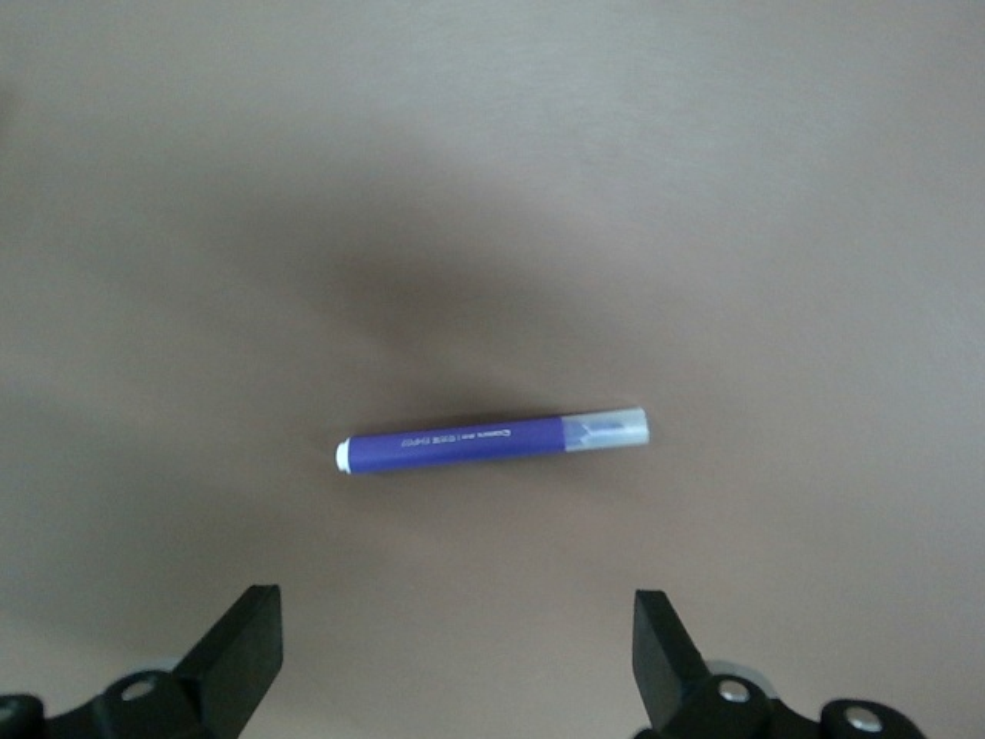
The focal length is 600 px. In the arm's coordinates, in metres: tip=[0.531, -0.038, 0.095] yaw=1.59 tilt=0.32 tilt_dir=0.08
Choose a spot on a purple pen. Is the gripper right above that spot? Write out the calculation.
Purple pen: pixel (491, 441)
Where the gripper would land: (467, 436)
Error right in the picture ~ 0.010 m
Error up in the picture ~ -0.002 m
Picture right, in the arm's axes = (cos(yaw), sin(yaw)) = (cos(1.59), sin(1.59)) = (-0.019, 1.000)
Picture up, in the arm's axes = (-sin(yaw), cos(yaw)) = (-1.000, -0.019)
Move = error right * picture right + error up * picture up = 0.010 * (-0.019, 1.000) + (-0.002) * (-1.000, -0.019) = (0.002, 0.010) m
Goal = tip + move = (0.531, -0.038) + (0.002, 0.010) = (0.533, -0.028) m
Distance to move = sqrt(0.002**2 + 0.010**2) = 0.010 m
Lined up (within 0.02 m)? 0.010 < 0.02, so yes
